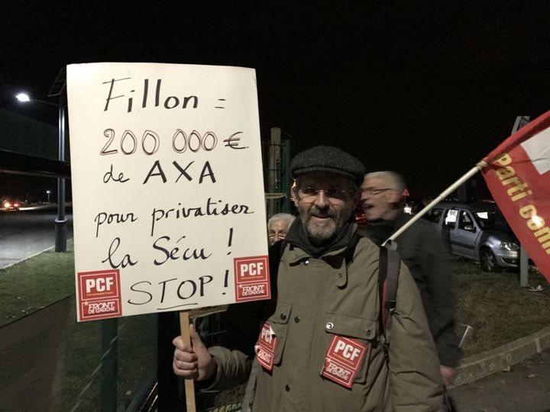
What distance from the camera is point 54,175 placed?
1.90 meters

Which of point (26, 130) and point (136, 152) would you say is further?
point (26, 130)

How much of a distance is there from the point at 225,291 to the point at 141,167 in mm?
554

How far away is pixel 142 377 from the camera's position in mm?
3070

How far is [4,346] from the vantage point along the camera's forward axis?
1.76 meters

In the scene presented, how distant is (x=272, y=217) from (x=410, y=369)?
8.93 feet

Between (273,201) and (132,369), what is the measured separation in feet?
10.4

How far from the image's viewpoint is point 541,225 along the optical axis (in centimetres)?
229

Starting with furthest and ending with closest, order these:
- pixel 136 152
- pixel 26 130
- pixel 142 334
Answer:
pixel 142 334 > pixel 26 130 > pixel 136 152

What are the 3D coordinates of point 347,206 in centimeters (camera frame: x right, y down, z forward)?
(30, 0, 178)

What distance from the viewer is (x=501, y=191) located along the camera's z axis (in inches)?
91.9

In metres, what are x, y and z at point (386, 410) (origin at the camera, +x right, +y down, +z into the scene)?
(0.42, 0.77, 1.61)

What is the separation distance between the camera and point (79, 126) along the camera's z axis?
149 centimetres

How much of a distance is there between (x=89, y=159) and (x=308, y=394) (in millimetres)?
1178

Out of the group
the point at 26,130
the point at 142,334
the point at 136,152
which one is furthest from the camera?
the point at 142,334

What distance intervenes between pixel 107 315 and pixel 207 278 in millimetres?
373

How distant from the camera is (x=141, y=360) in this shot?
305cm

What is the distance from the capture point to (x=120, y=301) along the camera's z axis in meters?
1.53

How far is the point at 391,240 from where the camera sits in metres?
2.10

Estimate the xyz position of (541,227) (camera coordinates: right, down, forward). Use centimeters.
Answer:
(143, 12, 230)

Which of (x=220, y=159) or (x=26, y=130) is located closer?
(x=220, y=159)

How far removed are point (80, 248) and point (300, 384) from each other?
0.95 meters
